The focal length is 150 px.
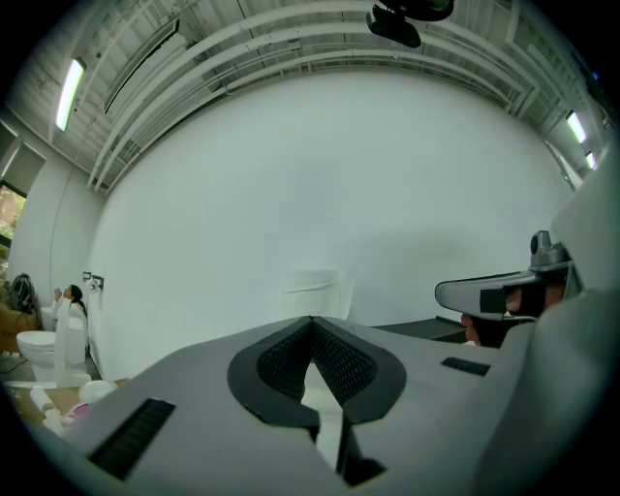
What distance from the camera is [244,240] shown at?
33.5 cm

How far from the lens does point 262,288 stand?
0.293 metres

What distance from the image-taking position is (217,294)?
310 mm

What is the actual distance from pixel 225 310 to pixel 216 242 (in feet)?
0.582

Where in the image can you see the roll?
[315,290]

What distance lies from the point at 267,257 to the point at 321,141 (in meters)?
0.385

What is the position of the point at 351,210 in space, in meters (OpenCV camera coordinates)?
(0.089, -0.078, 0.306)

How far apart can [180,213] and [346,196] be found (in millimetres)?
575

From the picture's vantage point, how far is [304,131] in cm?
43.7

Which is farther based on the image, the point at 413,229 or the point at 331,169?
the point at 331,169

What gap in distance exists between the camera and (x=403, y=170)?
12.49 inches

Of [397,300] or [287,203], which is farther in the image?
[287,203]

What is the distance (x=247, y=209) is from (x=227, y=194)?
0.384ft

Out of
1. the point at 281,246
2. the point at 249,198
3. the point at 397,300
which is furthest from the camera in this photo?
the point at 249,198

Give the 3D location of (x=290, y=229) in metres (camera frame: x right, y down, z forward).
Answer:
(-0.044, -0.039, 0.320)

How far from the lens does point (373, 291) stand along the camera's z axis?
0.255 m

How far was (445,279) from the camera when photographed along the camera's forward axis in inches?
9.21

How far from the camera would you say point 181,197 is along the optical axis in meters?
0.466
